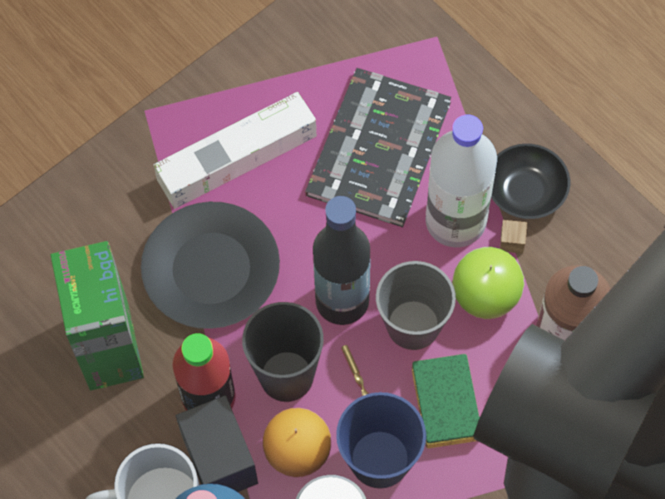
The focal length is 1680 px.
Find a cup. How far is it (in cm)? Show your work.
Position in the image: (415, 303)
Opposite edges: (401, 264), (433, 341)
Apparent size = √((433 − 401)² + (341 − 264)²) = 83 px
Real size ≈ 8.9 cm
Depth = focal length × real size / apparent size = 1680 × 8.9 / 83 = 180.1 cm
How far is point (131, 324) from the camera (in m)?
1.826
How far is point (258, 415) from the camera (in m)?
1.810
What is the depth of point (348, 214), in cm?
165.1
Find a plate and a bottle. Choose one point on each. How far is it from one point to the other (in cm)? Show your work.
Plate: pixel (210, 264), depth ≈ 187.9 cm
Bottle: pixel (342, 265), depth ≈ 171.6 cm
Difference in the image plane ≈ 14.6 cm
Depth difference = 187.9 − 171.6 = 16.3 cm
Total distance = √(difference in the image plane² + depth difference²) = √(14.6² + 16.3²) = 21.9 cm
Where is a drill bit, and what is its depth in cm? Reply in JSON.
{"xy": [353, 368], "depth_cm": 182.2}
